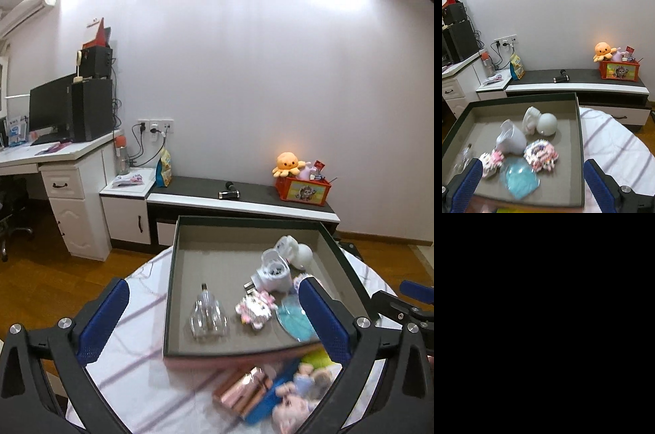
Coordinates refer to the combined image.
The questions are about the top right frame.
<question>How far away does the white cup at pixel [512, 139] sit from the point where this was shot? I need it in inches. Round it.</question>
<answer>Maybe 9 inches.</answer>
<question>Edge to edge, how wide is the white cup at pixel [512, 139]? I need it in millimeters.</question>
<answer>54 millimeters wide.</answer>
